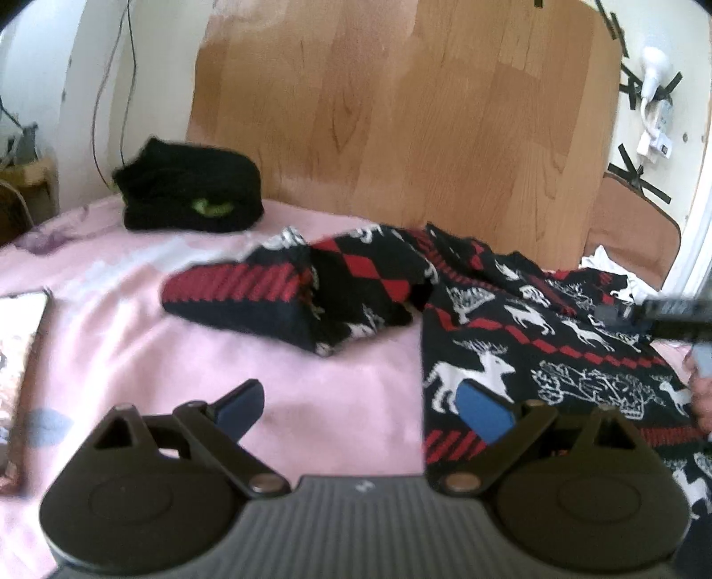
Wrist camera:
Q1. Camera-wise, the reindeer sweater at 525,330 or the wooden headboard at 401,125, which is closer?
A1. reindeer sweater

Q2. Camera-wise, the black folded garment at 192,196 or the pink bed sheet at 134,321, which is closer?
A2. pink bed sheet

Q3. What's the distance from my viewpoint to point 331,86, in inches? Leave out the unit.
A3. 17.5

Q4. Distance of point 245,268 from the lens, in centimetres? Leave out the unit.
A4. 18.3

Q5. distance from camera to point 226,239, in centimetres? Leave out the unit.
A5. 31.9

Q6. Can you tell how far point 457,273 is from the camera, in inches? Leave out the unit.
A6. 12.6

